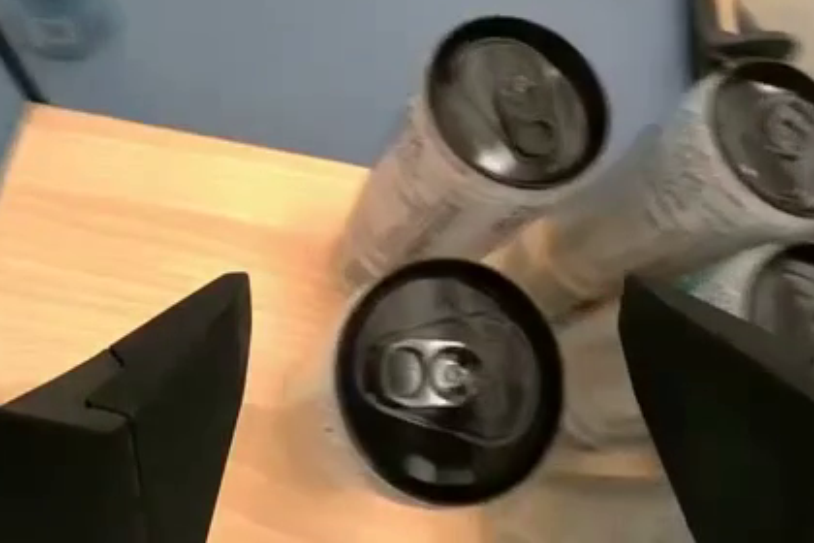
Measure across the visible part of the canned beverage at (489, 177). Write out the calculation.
True size ≈ 4.5 cm
Edges: (402, 130), (546, 207)
Apparent size = √((546 − 402)² + (207 − 130)²) = 163 px
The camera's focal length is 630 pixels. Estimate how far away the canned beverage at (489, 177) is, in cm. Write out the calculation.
Depth = focal length × true size / apparent size = 630 × 4.5 / 163 = 17.4 cm
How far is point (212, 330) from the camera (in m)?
0.082
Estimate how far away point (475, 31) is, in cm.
17.7
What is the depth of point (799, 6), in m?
1.810
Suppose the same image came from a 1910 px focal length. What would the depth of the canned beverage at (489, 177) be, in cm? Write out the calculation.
Depth = focal length × true size / apparent size = 1910 × 4.5 / 163 = 52.7 cm
